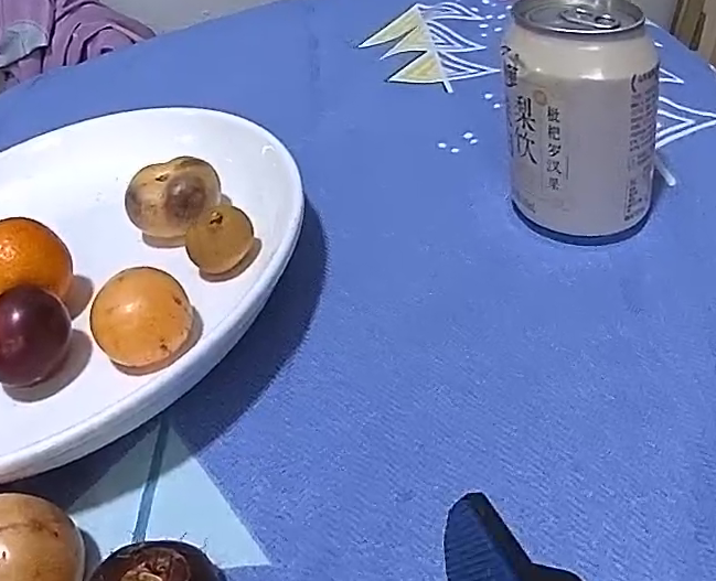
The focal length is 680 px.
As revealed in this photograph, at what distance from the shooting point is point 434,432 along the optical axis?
216 millimetres

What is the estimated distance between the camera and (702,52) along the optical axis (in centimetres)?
122.4

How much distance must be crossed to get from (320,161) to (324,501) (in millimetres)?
204

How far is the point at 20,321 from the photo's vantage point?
0.740ft

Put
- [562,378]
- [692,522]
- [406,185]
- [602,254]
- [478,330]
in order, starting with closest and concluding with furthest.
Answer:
[692,522] < [562,378] < [478,330] < [602,254] < [406,185]

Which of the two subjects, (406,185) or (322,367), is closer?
(322,367)

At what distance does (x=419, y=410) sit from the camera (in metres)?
0.223

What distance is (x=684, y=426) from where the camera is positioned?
7.86 inches

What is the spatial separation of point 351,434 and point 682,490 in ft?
0.357

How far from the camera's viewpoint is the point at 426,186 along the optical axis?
0.324 metres

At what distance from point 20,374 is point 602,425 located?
20.4 cm

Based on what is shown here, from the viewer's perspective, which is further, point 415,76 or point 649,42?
point 415,76

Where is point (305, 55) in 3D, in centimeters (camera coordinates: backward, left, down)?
(-46.5, 3.3, -16.7)

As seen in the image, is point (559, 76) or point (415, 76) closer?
point (559, 76)

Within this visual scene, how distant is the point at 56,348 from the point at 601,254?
219 mm

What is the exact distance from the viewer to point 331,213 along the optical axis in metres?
0.319

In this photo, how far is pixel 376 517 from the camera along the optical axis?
19.4 centimetres

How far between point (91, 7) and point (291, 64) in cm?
71.6

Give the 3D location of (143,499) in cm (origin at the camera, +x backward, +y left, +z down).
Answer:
(-20.9, 6.9, 6.9)

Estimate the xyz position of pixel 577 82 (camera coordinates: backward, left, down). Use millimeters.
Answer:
(-230, -82, -74)

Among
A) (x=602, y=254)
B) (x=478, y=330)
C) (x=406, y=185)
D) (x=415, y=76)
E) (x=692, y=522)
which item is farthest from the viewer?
(x=415, y=76)

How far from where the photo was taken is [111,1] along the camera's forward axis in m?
1.256

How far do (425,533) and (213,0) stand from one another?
130.6 centimetres
